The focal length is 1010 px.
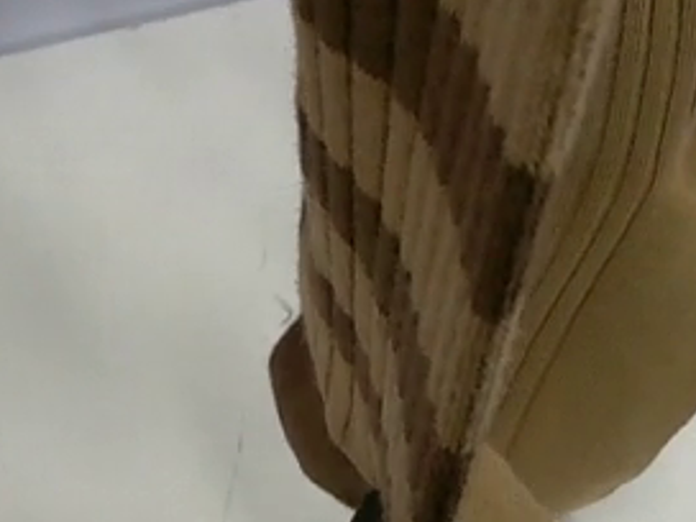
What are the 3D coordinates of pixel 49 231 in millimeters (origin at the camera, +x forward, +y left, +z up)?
(377, 107, 10)

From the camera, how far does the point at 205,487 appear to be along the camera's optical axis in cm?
29.1

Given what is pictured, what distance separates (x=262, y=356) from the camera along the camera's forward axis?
331 millimetres

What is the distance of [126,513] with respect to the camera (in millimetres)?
285

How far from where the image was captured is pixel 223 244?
0.373m

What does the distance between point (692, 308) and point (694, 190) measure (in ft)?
0.083

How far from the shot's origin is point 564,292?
0.616ft

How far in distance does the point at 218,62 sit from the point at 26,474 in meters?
0.229

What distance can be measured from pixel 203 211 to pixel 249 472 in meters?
0.124

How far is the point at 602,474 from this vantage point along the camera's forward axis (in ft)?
0.709

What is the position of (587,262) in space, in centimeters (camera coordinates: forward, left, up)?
(18.1, -4.3, 0.0)

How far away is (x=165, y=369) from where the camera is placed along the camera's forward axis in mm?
326

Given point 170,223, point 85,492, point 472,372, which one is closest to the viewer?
point 472,372

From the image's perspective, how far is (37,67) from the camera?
45.9 cm

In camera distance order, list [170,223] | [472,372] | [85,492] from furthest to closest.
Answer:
[170,223]
[85,492]
[472,372]

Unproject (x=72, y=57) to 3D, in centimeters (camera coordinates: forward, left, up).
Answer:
(46.5, 11.9, 8.7)

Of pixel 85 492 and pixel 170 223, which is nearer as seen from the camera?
pixel 85 492

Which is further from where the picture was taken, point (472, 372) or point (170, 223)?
point (170, 223)

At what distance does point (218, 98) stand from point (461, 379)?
0.382 meters

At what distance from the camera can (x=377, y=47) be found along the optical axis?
3.07 inches

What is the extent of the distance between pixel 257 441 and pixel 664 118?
18.3 cm

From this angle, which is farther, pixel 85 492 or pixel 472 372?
pixel 85 492

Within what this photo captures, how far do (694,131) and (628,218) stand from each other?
0.018m
